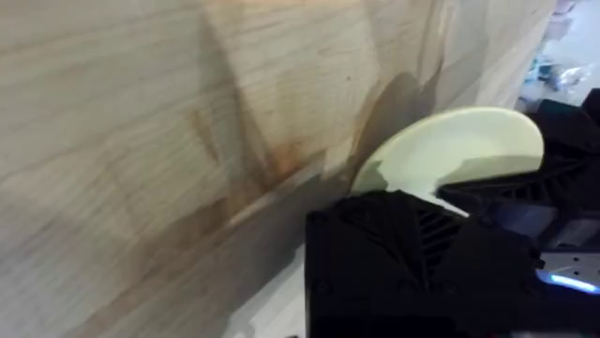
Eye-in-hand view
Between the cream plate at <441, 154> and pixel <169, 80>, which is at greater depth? The cream plate at <441, 154>.
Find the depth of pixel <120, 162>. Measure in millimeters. Roughly 80 mm.
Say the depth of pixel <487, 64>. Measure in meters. Roughly 0.387 m.
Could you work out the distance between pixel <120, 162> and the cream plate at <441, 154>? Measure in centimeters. Roughly 16.8 cm.
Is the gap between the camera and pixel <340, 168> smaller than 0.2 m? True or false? True.
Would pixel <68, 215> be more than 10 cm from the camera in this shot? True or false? False.
